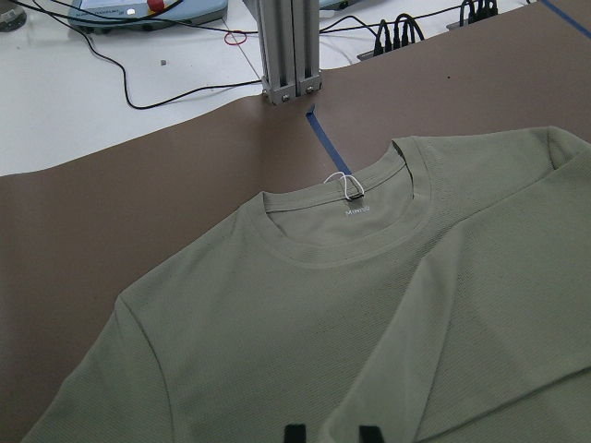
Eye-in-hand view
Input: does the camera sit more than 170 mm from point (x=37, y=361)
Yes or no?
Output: Yes.
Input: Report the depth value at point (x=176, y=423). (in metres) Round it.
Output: 0.34 m.
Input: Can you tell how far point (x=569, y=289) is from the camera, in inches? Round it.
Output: 15 in.
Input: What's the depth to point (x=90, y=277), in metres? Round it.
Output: 0.41 m.
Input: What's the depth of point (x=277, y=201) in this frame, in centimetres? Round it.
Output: 45 cm.
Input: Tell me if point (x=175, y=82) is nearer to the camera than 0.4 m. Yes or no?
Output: No.
